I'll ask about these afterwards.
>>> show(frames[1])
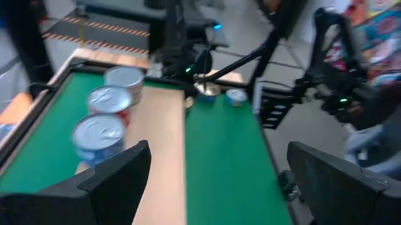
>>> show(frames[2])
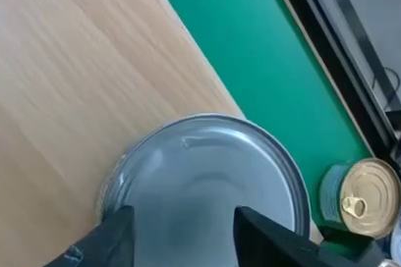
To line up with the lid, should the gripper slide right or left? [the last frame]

Right.

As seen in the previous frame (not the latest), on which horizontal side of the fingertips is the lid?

Left.

